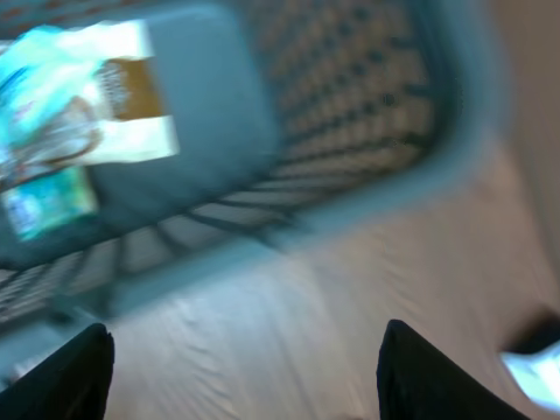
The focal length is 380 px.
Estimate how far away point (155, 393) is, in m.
0.447
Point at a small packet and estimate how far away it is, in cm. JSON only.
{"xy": [49, 202], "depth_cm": 37.0}
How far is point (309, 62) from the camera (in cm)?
36.8
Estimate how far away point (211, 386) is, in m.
0.462
